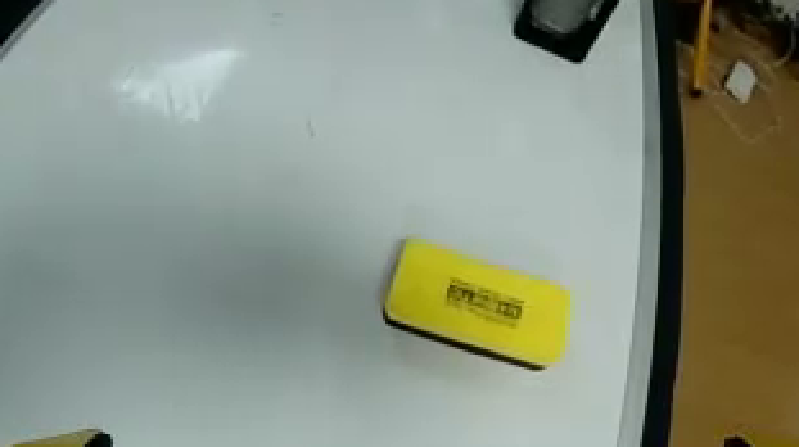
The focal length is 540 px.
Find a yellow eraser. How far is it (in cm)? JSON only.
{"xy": [484, 306], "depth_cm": 30.9}
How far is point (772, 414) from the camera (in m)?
1.162
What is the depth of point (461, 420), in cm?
29.9
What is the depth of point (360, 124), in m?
0.391
